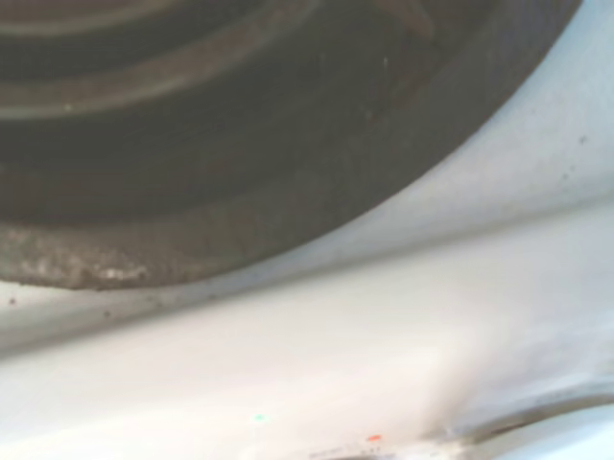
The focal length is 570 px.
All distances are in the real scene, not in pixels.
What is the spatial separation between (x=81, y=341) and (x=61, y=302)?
0.015 m

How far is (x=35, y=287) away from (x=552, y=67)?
11.9 centimetres

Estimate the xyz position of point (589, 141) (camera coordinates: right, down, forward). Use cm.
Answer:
(5.7, -1.9, 12.2)

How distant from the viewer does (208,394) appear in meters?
0.112

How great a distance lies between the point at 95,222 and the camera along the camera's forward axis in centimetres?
11.9

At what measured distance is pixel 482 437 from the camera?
152 mm

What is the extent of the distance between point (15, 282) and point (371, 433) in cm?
8.5

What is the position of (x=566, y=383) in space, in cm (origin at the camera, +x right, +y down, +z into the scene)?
(5.7, 3.4, 13.2)

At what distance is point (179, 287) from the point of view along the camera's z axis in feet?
0.402

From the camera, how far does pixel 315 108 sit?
0.121 metres

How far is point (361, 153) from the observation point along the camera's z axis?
11.7cm

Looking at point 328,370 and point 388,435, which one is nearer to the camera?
point 328,370

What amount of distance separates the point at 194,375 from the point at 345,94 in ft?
0.212

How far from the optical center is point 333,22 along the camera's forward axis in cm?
12.2

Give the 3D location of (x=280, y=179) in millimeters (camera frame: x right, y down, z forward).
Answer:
(-7, -11, 117)

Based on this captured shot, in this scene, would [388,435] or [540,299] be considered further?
[388,435]

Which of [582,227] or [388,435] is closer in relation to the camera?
[582,227]

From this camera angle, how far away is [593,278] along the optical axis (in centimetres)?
11.2

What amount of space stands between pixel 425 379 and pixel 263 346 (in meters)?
0.033

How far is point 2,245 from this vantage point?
0.392 ft

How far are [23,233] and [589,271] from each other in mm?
113
